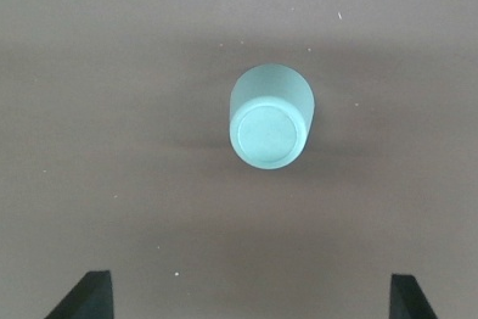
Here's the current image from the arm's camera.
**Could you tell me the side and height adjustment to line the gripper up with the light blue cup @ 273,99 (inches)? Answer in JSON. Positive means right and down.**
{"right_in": 0.1, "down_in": -2.0}

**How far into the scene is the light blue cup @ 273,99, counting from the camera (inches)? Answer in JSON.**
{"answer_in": 13.3}

